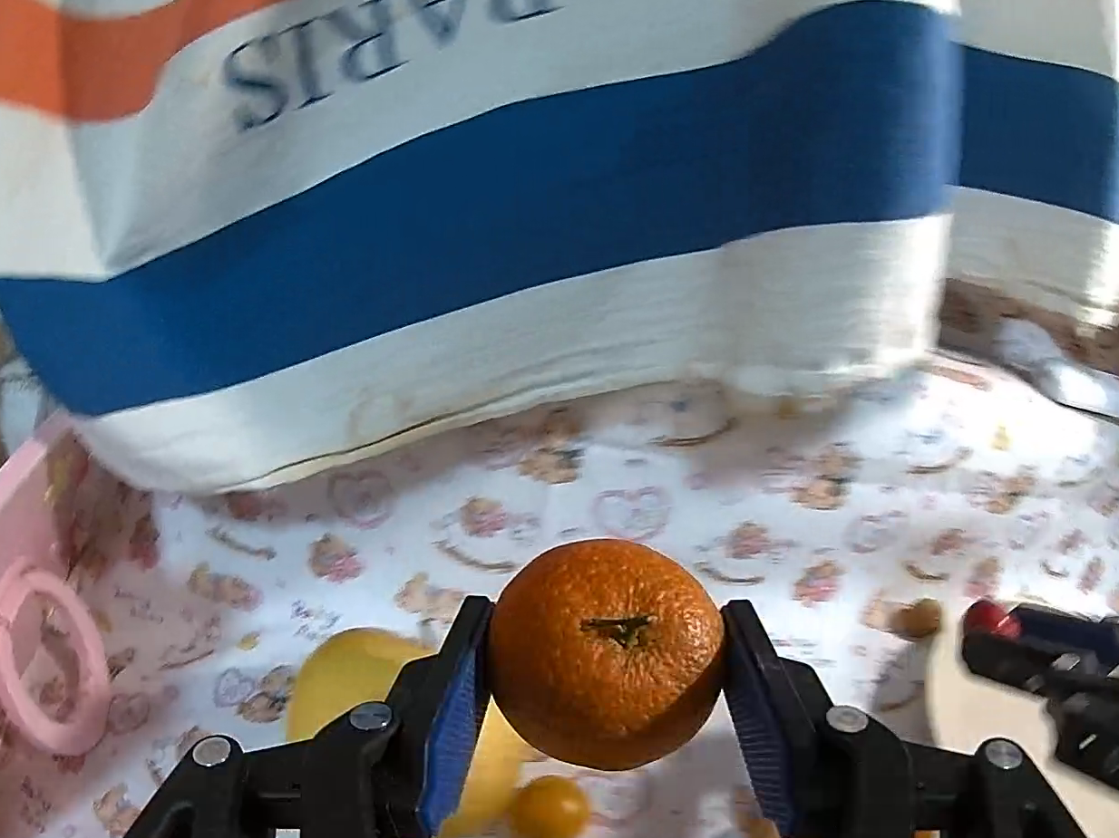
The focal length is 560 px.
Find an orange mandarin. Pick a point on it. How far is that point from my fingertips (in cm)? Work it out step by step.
Where the fingertips would meet: at (600, 612), depth ≈ 13.1 cm
Orange mandarin: at (608, 651), depth ≈ 9.5 cm
Ahead = object depth - fingertip depth = 9.5 - 13.1 = -3.6 cm
Right of the fingertips ≈ 0.1 cm
Down from the fingertips ≈ -0.2 cm
Distance = sqrt(ahead^2 + right^2 + down^2) = sqrt((-3.6)^2 + 0.1^2 + (-0.2)^2) = 3.6 cm
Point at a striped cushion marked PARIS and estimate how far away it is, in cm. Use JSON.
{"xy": [470, 162], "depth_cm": 15.7}
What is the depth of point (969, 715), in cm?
21.6
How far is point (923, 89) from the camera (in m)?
0.102
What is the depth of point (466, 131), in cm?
15.4
